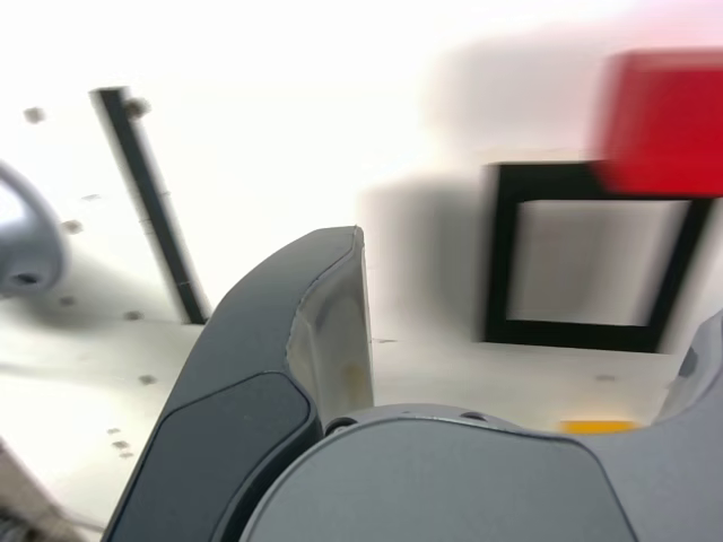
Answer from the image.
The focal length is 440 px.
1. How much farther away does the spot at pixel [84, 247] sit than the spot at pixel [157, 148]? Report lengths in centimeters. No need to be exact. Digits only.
5
